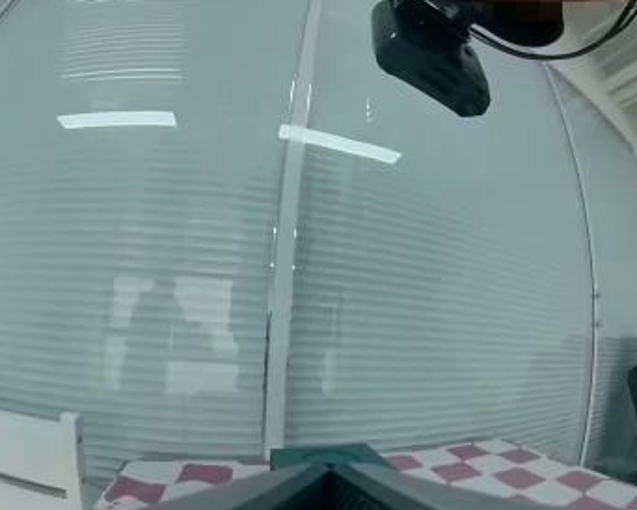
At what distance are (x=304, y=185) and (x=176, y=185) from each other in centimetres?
23.8

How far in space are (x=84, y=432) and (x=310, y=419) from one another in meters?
0.415

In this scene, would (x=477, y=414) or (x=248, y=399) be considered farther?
(x=477, y=414)

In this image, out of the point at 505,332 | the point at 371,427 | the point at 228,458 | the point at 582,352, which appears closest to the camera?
the point at 228,458

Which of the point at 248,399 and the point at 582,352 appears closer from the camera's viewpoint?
the point at 248,399

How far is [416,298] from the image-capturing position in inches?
22.12

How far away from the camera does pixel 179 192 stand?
492mm

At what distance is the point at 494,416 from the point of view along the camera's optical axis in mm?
548

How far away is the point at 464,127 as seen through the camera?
0.719 metres

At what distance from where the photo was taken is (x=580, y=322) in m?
0.703

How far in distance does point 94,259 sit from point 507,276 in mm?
902

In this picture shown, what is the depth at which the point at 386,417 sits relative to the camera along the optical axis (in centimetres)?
48.7

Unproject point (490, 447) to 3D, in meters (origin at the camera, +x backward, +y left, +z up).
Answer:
(-0.474, -0.399, -0.419)

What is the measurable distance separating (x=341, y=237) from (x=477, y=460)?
52.9 cm

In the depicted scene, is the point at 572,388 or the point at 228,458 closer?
the point at 228,458

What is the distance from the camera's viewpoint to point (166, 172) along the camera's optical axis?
49.4 centimetres

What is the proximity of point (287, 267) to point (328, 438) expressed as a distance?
13.10 inches

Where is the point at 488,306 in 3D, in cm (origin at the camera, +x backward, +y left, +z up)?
(-60.7, -41.1, -10.9)

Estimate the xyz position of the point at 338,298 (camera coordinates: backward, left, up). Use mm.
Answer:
(-521, -37, -81)

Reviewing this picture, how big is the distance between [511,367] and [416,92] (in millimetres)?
756

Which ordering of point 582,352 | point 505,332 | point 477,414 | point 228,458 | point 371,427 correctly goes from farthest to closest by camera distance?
point 582,352, point 505,332, point 477,414, point 371,427, point 228,458

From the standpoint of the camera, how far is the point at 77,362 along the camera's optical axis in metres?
0.372

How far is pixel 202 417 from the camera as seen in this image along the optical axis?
0.404 m
